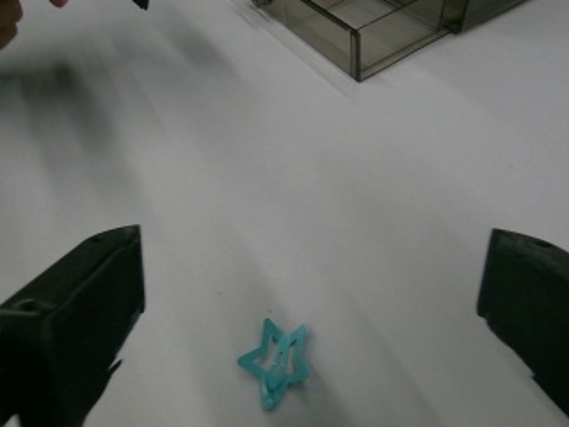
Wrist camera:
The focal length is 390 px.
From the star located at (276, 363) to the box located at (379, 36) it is 17.8 cm.
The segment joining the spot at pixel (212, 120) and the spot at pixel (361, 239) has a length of 11.4 cm.
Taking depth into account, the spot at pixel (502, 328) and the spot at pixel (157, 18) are 31.9 cm apart.
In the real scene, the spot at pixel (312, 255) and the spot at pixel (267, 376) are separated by 5.1 cm, point to point.
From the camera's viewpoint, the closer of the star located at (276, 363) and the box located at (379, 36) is the star.
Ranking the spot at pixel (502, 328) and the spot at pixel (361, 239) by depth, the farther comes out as the spot at pixel (361, 239).
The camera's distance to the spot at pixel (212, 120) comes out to 22.2 cm.
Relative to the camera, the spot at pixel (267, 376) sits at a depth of 13.4 cm.
